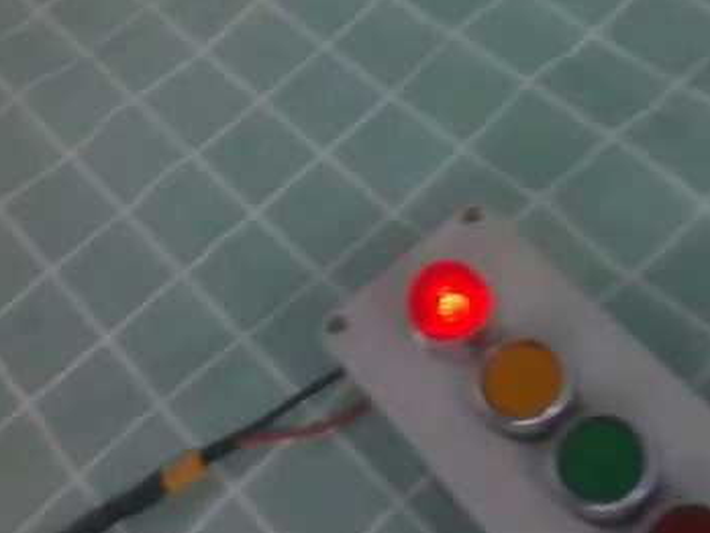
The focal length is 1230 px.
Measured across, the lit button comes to 26 mm.
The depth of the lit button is 382 mm.
